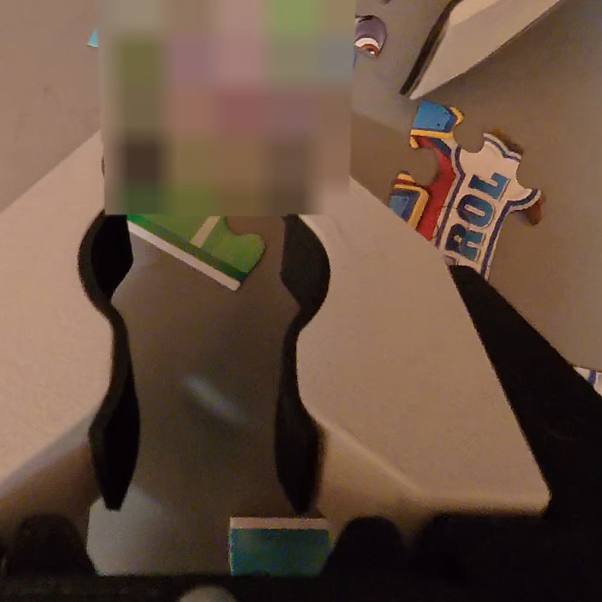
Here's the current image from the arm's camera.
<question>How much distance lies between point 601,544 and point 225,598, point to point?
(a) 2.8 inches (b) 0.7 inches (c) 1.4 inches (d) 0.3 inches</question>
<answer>c</answer>
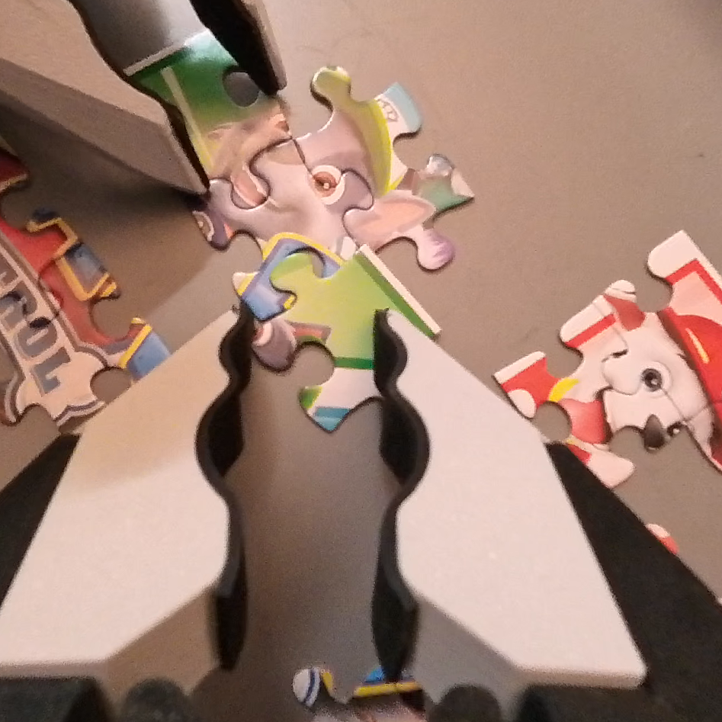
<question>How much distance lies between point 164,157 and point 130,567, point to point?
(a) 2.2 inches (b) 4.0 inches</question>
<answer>b</answer>
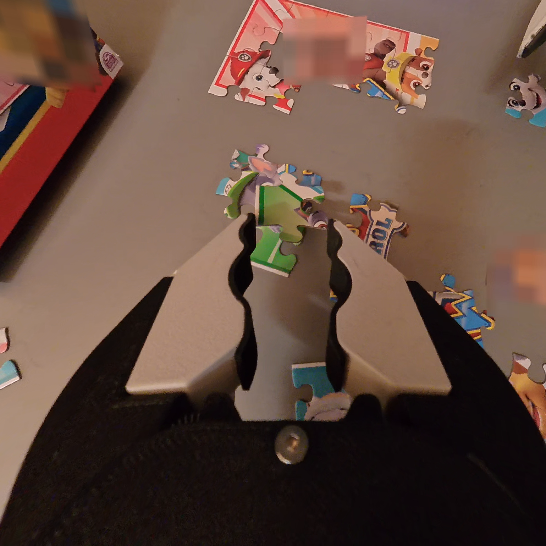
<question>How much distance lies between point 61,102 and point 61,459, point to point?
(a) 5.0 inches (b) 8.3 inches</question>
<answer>b</answer>
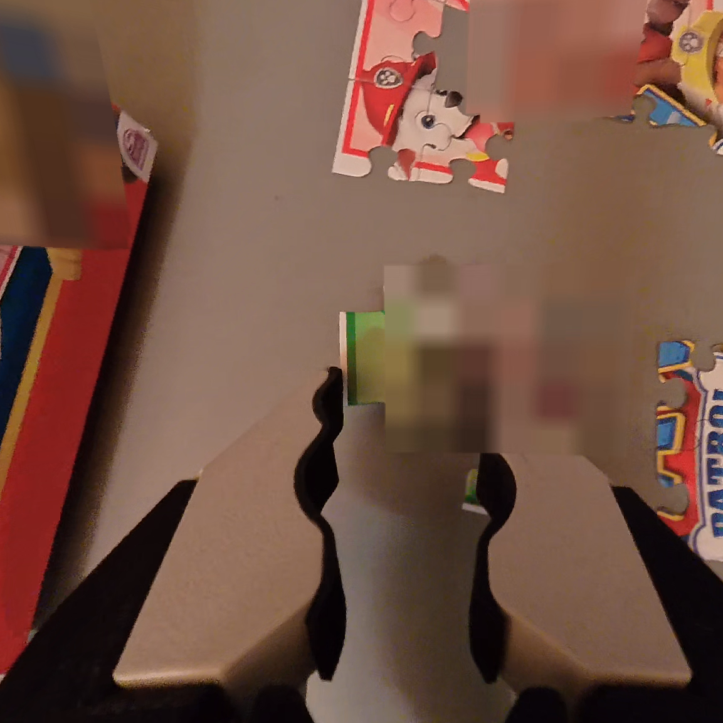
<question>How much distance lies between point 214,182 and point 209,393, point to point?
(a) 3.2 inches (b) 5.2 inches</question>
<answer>a</answer>
